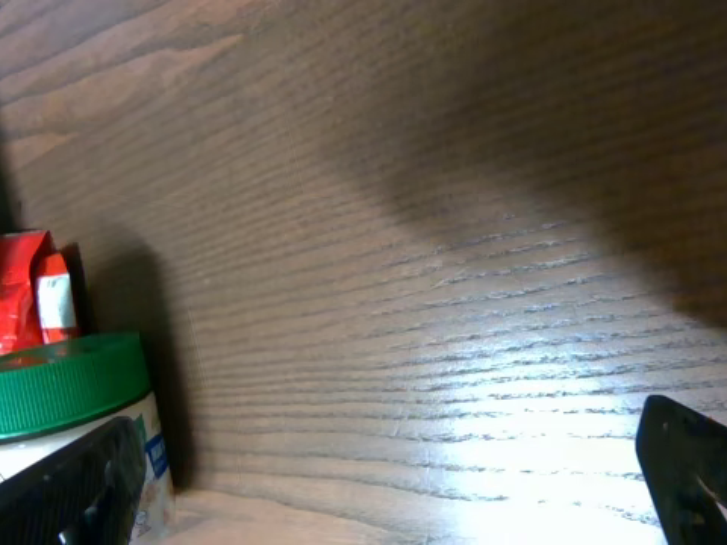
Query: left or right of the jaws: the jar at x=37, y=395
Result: Left
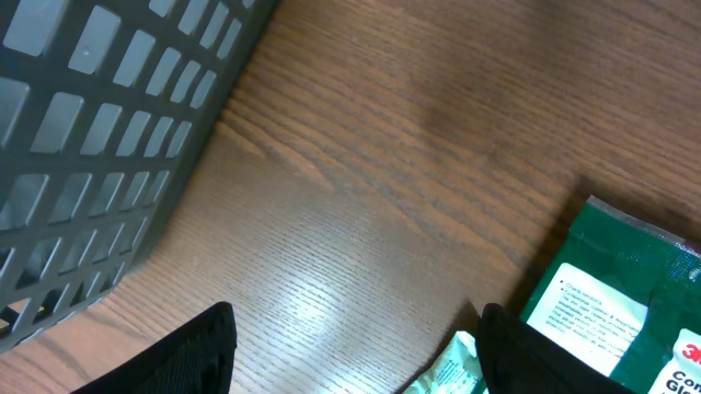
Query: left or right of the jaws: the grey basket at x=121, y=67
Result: Left
